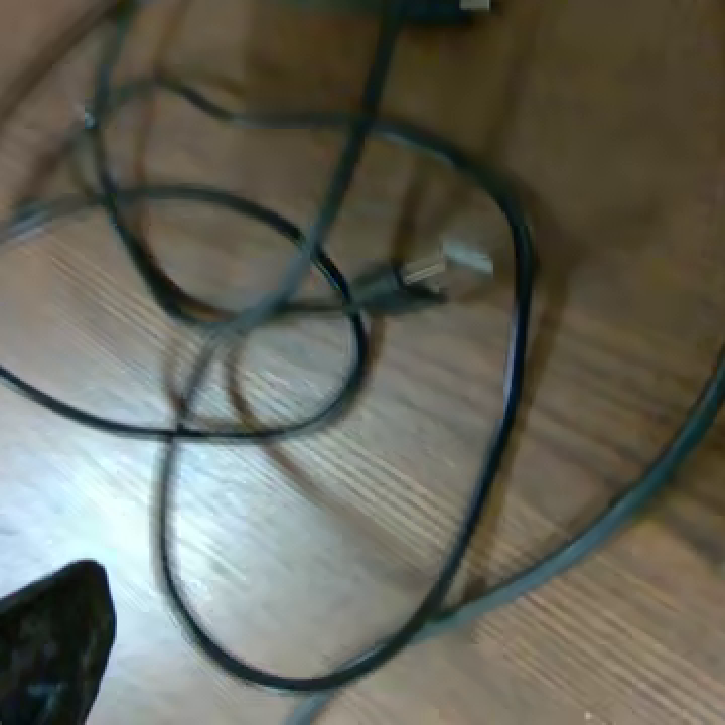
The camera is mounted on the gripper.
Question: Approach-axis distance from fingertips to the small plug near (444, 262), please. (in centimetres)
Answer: 7.4

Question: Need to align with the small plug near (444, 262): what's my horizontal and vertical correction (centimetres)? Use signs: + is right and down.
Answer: [+0.2, -2.9]

